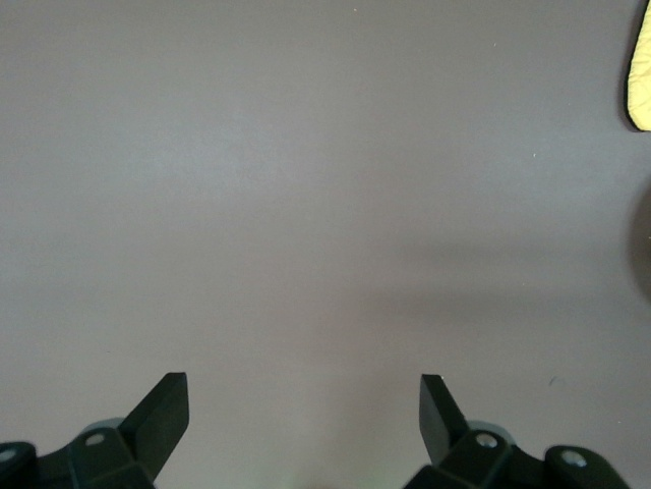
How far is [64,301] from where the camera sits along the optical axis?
67.2 cm

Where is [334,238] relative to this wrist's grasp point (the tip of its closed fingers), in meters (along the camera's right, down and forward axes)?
(0.019, -0.079, 0.480)

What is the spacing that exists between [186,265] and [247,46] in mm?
363

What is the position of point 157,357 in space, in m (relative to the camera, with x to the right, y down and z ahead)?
(-0.298, 0.187, 0.680)

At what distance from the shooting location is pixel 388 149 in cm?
62.2

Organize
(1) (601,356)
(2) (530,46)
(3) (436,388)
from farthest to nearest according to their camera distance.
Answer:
1. (1) (601,356)
2. (2) (530,46)
3. (3) (436,388)

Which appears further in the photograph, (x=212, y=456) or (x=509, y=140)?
(x=212, y=456)

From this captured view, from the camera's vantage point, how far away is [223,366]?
679 millimetres

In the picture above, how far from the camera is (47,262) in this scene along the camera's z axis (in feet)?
2.178

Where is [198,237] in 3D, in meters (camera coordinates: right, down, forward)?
(-0.214, -0.018, 0.651)

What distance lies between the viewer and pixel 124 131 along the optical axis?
2.072ft

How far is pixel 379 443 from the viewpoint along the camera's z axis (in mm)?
690

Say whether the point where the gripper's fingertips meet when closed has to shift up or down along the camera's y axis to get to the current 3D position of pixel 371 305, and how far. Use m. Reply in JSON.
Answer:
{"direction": "down", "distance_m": 0.031}

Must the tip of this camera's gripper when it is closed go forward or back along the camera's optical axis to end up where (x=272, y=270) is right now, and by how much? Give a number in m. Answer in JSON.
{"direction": "forward", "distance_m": 0.490}

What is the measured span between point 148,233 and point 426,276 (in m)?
0.467

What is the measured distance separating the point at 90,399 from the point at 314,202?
53.2 cm

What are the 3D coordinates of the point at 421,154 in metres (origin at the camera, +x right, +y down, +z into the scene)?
(0.147, -0.149, 0.622)

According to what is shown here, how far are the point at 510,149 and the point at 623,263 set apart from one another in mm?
266

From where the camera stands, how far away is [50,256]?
662 millimetres

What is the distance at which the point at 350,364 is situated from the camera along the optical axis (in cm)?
67.2

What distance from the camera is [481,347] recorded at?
0.662 meters

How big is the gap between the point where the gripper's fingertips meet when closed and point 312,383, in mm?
542

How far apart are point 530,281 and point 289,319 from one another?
40.4 centimetres

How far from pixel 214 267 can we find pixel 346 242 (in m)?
0.224

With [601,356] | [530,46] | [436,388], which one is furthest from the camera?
[601,356]

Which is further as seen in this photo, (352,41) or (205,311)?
(205,311)

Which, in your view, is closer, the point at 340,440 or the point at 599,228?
the point at 599,228
